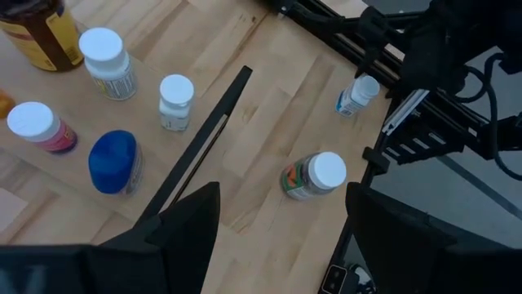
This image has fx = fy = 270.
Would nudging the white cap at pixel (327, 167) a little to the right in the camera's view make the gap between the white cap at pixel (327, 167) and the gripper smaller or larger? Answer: larger
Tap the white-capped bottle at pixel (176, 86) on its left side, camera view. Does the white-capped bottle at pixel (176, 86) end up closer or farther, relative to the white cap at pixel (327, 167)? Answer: closer
